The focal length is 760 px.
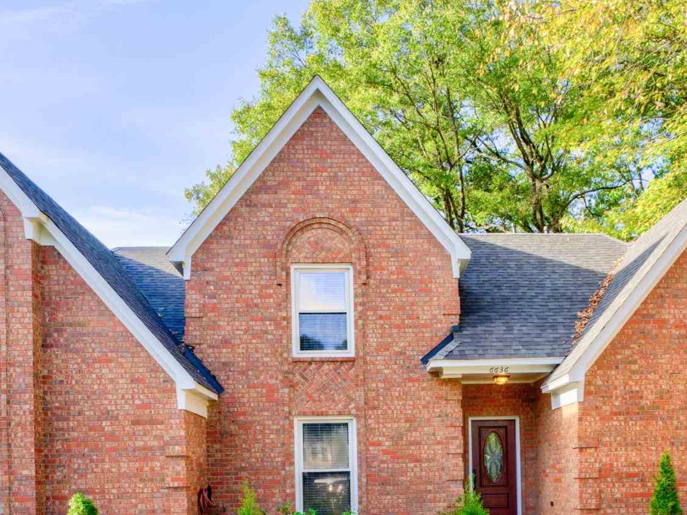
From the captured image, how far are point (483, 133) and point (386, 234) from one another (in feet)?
52.7

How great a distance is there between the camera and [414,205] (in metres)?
14.1

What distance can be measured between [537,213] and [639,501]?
18114mm

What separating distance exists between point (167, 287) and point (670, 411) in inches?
404

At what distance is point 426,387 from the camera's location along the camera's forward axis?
13705 mm

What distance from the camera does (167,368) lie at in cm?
1223

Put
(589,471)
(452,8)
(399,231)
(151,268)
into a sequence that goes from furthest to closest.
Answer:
(452,8) > (151,268) > (399,231) > (589,471)

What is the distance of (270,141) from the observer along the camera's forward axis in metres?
14.2

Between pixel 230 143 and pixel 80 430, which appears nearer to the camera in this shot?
pixel 80 430

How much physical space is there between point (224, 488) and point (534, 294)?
714 cm

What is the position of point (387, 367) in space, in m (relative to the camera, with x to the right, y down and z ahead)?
(0.81, 2.03, 13.80)

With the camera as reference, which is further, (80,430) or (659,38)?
(659,38)

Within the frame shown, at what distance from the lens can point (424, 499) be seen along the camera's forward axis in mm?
13326

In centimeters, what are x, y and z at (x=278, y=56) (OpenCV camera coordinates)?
(-252, -786, 3059)

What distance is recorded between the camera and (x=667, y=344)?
490 inches

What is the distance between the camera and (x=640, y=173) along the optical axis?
29.3m

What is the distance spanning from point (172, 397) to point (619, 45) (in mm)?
13301

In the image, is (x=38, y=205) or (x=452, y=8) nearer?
(x=38, y=205)

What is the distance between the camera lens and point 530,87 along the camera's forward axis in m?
26.2

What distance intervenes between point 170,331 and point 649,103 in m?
16.3

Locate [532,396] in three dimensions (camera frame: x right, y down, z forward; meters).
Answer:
(3.77, 2.78, 14.82)

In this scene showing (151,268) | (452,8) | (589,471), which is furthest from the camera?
(452,8)

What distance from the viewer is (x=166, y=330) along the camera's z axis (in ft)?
46.9
